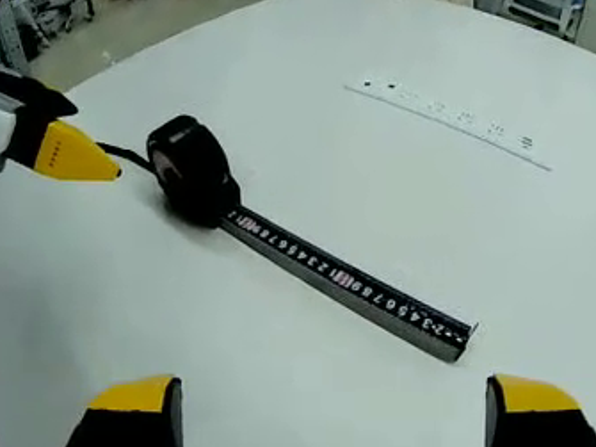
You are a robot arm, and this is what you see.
- Which one is more in the foreground, the surface at column 96, row 207 or the surface at column 237, row 325? Tell me briefly.
- It looks like the surface at column 237, row 325 is nearer.
- How much is the distance from the surface at column 178, row 296 to the surface at column 458, row 278 in inches? A rough figure will do. Tell me briefly.
- 9 inches or so.
- Work out how far the surface at column 474, row 82 is from the surface at column 575, row 145. In inches, please. A rough figure will do. Tell me briefly.
- Around 7 inches, point to point.
- I'd like the distance from the camera to the surface at column 178, row 296. In inches, please. A rough figure will do. Tell me briefly.
- It's about 11 inches away.
